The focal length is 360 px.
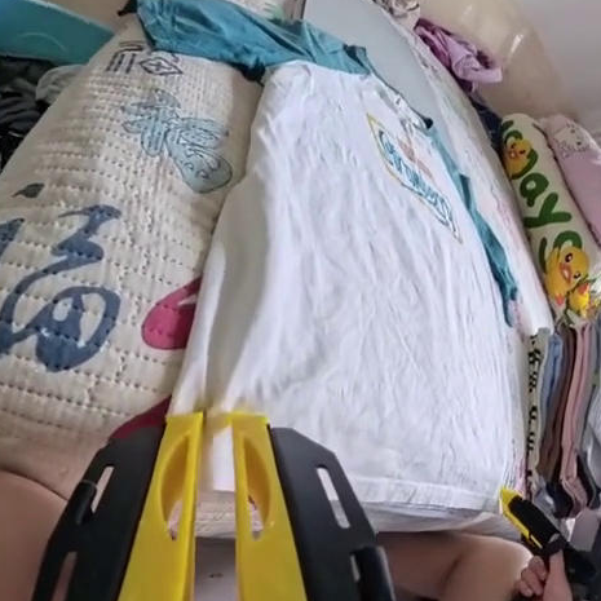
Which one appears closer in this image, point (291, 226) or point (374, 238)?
point (291, 226)

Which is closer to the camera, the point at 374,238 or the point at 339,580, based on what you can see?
the point at 339,580

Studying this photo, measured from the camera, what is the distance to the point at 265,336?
0.699 feet

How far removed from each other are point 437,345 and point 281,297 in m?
0.225

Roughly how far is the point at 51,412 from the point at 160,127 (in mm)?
209

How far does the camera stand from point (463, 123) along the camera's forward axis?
1329 mm

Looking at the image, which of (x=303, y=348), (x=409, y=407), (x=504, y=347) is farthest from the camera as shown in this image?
(x=504, y=347)

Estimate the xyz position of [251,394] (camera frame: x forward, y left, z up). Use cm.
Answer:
(19.4, 2.7, -5.1)

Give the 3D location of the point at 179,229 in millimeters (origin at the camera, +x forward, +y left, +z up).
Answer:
(216, 72, 46)

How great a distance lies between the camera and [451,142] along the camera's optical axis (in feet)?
2.968

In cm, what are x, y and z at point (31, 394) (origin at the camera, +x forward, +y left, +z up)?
(13.4, 12.5, -3.8)

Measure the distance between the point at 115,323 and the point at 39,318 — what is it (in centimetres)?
3.8

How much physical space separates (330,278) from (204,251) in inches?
4.02

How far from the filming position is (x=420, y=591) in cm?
50.1

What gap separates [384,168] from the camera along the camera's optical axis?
45.5cm

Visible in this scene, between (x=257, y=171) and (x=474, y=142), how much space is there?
1.356 meters

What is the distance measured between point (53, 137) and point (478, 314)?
1.837ft

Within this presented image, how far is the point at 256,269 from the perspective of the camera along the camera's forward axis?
0.753 ft

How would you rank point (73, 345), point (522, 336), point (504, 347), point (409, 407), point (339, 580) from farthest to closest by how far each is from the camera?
point (522, 336) → point (504, 347) → point (409, 407) → point (73, 345) → point (339, 580)

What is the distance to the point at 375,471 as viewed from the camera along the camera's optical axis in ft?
0.894

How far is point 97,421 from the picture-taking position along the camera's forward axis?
148mm

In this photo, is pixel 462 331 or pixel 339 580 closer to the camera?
pixel 339 580

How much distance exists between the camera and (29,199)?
0.172 meters
